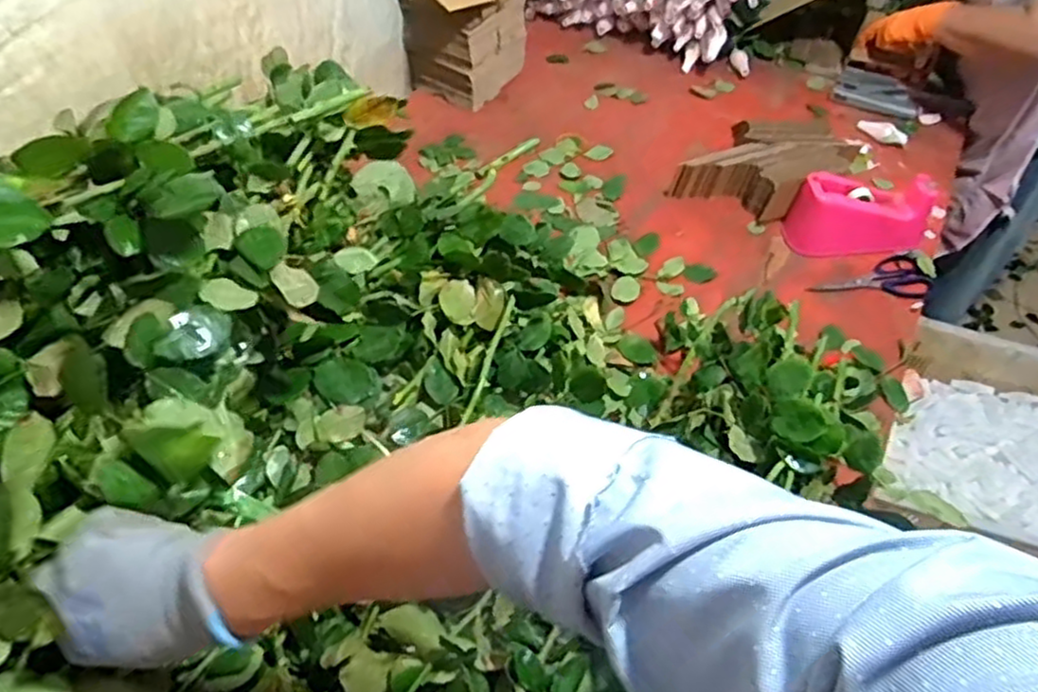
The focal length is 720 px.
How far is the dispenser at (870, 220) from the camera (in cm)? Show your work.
Edge pixels: (785, 214), (929, 217)
Physical span ≈ 21.8 cm
Span in the image = √((929 - 785)² + (217 - 214)²) = 144 px
Distance from the camera = focal length × physical span / span in the image = 720 × 21.8 / 144 = 109.0 cm
